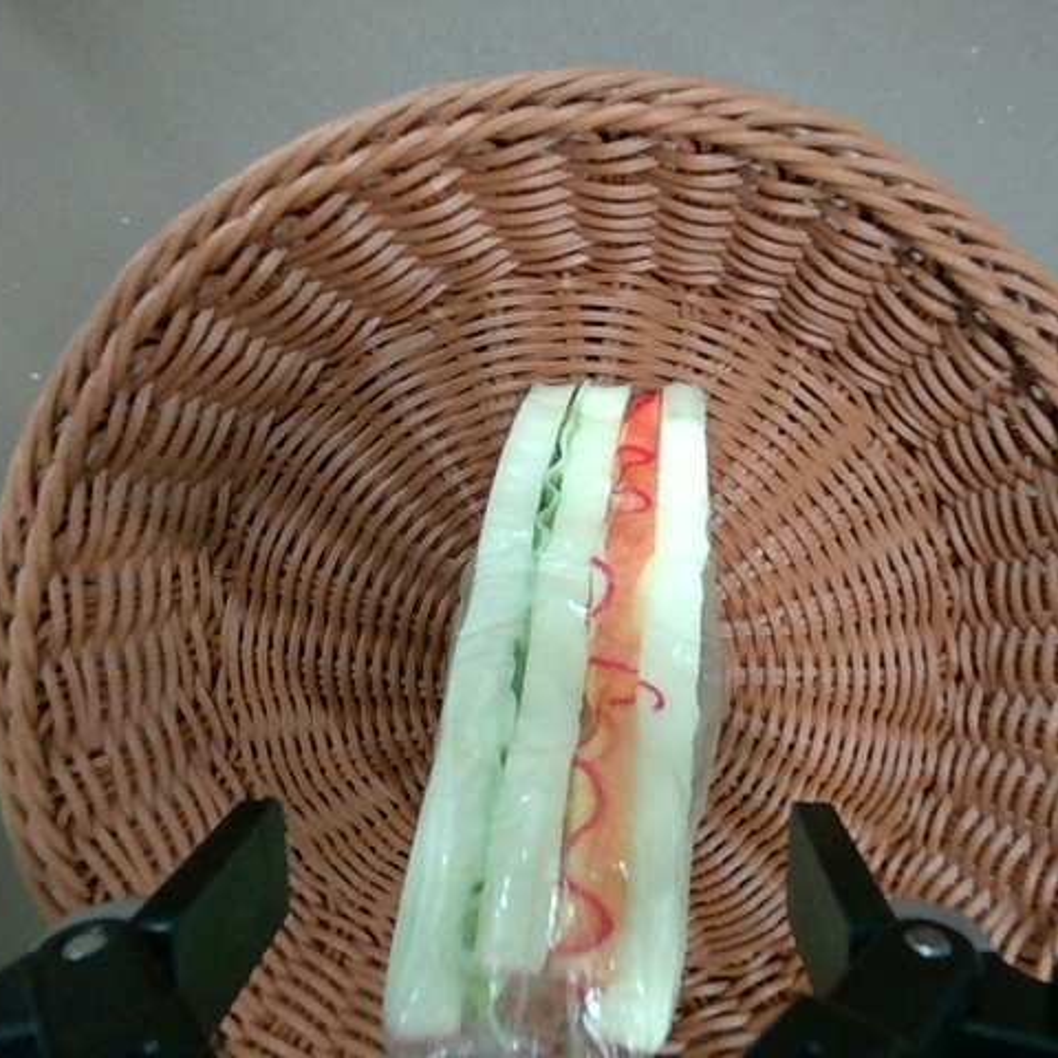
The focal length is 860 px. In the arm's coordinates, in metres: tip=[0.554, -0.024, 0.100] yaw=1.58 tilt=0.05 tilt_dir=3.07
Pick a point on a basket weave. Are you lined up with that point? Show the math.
Basket weave: at (236, 527)
Where the gripper would land: (544, 814)
Offset right in the image ~ -0.094 m
Offset up in the image ~ 0.047 m
Image right, in the arm's axes = (cos(yaw), sin(yaw)) = (cos(1.58), sin(1.58)) = (-0.009, 1.000)
Image up, in the arm's axes = (-sin(yaw), cos(yaw)) = (-1.000, -0.009)
Move = offset right * image right + offset up * image up = -0.094 * (-0.009, 1.000) + 0.047 * (-1.000, -0.009) = (-0.046, -0.094) m
Goal = tip + move = (0.554, -0.024) + (-0.046, -0.094) = (0.508, -0.118) m
Distance to move = sqrt((-0.046)**2 + (-0.094)**2) = 0.105 m
Lined up (within 0.02 m)? 0.105 >= 0.02, so no
